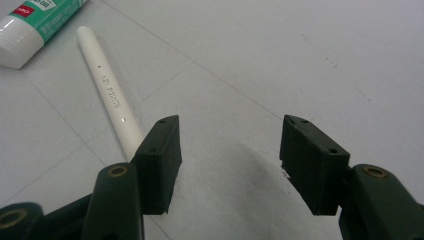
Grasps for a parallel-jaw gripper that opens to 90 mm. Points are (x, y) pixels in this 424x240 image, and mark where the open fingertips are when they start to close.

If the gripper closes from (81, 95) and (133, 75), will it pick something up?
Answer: Yes

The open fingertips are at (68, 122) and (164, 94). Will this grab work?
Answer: Yes

